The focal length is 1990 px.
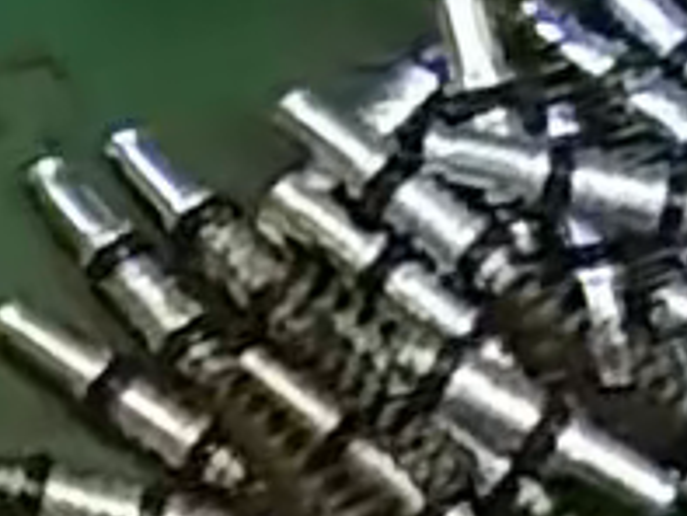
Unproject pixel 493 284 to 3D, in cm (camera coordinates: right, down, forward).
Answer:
(2.4, 0.4, 32.3)

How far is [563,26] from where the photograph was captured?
1.122ft

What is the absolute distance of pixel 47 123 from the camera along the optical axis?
353 mm

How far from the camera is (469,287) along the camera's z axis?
0.324 metres

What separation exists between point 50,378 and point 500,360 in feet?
0.247

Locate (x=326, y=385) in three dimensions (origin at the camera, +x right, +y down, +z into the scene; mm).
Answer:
(-3, 21, 326)

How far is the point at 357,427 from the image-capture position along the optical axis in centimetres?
32.3

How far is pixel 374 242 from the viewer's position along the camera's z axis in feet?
1.074

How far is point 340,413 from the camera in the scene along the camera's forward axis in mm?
325

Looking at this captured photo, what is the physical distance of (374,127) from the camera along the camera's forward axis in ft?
1.116

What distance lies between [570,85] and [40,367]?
0.331 ft

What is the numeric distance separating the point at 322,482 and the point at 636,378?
54 mm

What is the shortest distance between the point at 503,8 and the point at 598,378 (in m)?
0.066

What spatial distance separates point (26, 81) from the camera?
35.5 centimetres

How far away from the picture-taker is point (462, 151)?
323mm

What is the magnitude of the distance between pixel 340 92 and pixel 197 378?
5.5 centimetres

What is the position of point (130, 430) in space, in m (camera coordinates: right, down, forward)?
(-0.035, 0.028, 0.328)
